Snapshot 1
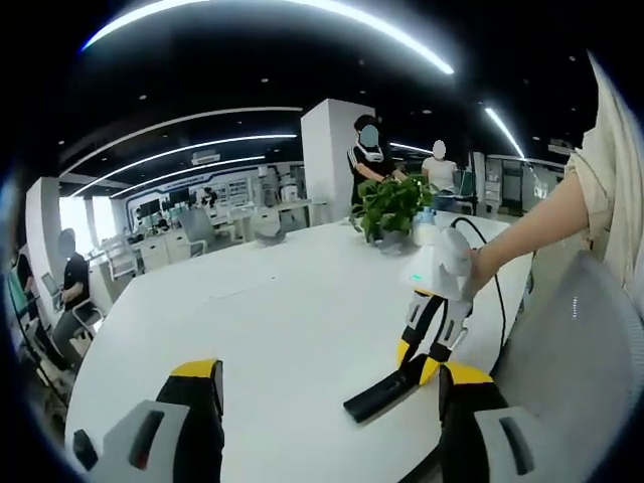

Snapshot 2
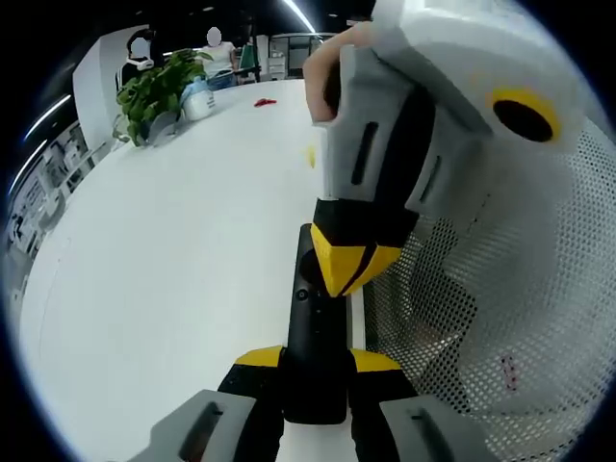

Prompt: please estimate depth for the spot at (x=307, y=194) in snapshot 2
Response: Approx. 0.22 meters.

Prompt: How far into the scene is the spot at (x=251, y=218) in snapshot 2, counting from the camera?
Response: Approx. 0.20 meters.

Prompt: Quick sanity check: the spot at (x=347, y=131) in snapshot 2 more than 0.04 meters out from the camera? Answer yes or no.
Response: Yes.

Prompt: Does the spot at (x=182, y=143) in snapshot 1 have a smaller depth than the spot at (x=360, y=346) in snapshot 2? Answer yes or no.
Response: No.

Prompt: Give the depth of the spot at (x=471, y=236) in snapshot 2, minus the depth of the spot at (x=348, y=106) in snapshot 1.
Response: -2.58 meters.

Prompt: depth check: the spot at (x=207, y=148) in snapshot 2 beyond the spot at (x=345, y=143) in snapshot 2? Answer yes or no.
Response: Yes.

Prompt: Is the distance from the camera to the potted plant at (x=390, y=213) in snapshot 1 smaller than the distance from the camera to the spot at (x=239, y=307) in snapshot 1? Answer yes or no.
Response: No.

